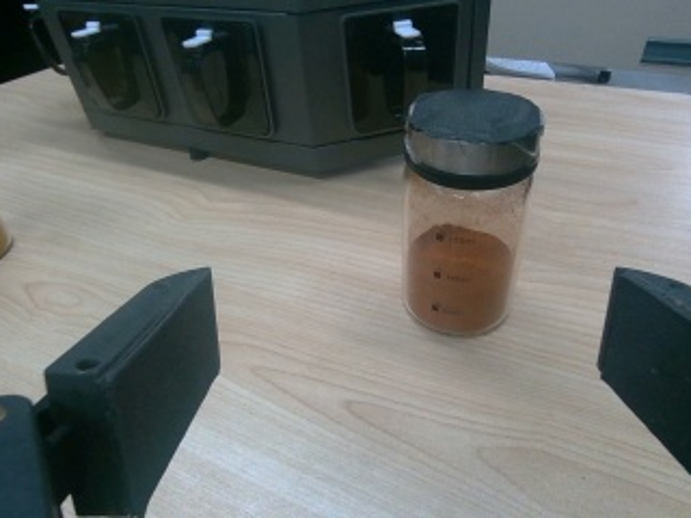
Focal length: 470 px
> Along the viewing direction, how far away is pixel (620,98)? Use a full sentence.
The z-distance from the camera to pixel (620,98) is 50.1 cm.
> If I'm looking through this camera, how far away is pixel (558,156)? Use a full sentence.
In this image, the depth of pixel (558,156) is roughly 39.6 cm.
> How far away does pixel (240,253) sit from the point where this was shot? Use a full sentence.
In camera coordinates, pixel (240,253) has a depth of 29.3 cm.
